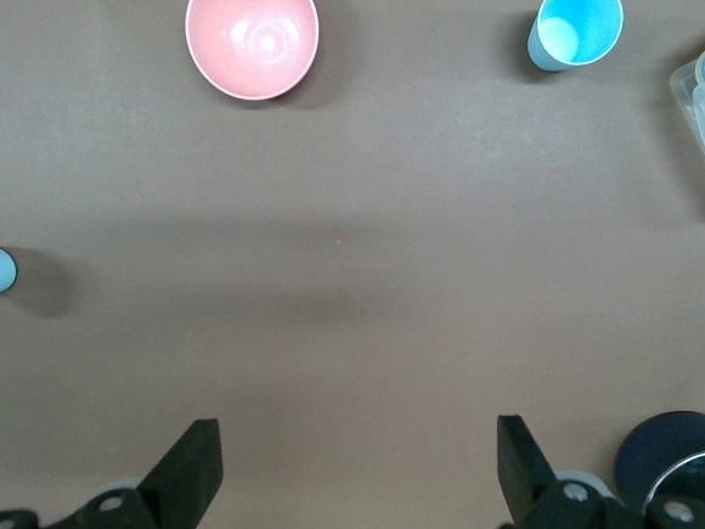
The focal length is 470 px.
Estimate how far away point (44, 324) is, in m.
0.587
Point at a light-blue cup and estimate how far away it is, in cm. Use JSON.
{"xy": [576, 29], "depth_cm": 48.7}
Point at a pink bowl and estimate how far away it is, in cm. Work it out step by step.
Position in the image: (252, 21)
Endpoints: (186, 28), (317, 28)
Size in pixels = 317 - 186 = 131 px
True size: about 13.2 cm
Depth = focal length * true size / size in pixels = 470 * 13.2 / 131 = 47.4 cm
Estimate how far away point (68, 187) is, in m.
0.554
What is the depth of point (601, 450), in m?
0.581
